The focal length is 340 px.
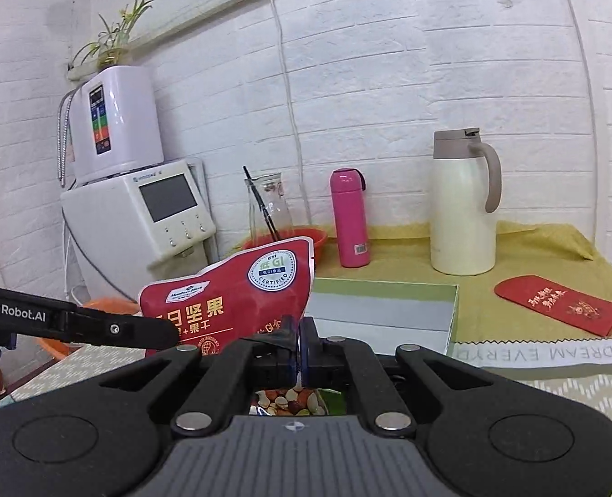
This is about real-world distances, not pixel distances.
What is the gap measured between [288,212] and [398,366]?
2.047 feet

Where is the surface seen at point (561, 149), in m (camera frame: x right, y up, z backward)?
(0.513, 0.192, -0.514)

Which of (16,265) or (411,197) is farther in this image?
(16,265)

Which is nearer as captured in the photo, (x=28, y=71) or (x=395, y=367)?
(x=395, y=367)

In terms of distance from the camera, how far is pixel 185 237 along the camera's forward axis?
796mm

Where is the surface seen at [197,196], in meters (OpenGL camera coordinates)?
(-0.289, 0.137, -0.866)

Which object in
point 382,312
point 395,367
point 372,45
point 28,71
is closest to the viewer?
point 395,367

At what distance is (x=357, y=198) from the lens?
65.7cm

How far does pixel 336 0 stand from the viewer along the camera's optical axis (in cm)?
59.2

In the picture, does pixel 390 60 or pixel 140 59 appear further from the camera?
pixel 140 59

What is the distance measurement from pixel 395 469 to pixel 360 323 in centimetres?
38.8

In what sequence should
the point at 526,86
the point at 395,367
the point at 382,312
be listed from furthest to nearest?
the point at 526,86
the point at 382,312
the point at 395,367

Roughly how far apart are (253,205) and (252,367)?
0.616m

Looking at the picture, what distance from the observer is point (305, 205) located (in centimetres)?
79.3

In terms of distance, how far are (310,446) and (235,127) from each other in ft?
2.757

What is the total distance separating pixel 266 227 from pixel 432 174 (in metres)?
0.352

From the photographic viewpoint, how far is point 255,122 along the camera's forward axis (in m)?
0.775

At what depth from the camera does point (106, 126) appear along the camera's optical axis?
2.282ft

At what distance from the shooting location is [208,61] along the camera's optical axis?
2.508 ft

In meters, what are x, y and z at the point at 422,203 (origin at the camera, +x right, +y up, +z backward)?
(0.246, 0.093, -0.680)

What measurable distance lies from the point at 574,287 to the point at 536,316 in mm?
126

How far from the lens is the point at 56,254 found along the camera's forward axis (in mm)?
906

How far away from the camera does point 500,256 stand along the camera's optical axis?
1.960ft
